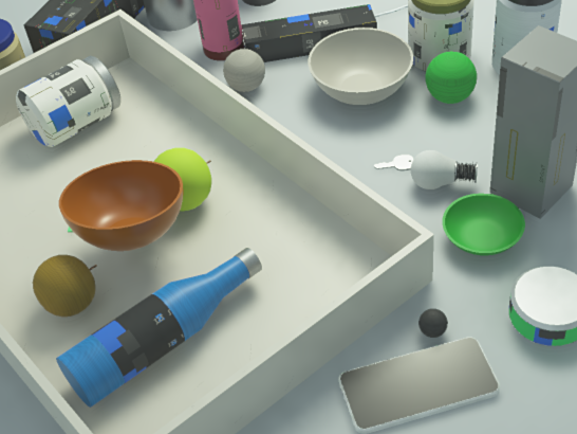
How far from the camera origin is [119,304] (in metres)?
1.056

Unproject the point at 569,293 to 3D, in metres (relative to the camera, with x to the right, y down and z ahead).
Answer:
(0.289, 0.079, 0.966)

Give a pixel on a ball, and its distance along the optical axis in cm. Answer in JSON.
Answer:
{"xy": [450, 77], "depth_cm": 119.6}

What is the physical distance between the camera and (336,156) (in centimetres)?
119.4

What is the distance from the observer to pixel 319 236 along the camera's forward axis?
109.8 centimetres

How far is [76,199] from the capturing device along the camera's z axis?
107.7cm

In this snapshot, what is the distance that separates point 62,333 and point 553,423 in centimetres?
52.2

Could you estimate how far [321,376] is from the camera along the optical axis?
0.967 m

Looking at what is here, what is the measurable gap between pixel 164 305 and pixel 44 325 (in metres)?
0.160

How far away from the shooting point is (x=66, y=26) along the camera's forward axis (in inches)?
51.85

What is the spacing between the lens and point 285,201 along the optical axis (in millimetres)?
1143

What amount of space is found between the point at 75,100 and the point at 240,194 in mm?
248

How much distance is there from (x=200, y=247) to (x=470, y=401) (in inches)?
14.37

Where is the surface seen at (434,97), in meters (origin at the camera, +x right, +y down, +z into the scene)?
(0.190, -0.155, 1.230)

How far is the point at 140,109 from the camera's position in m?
1.290
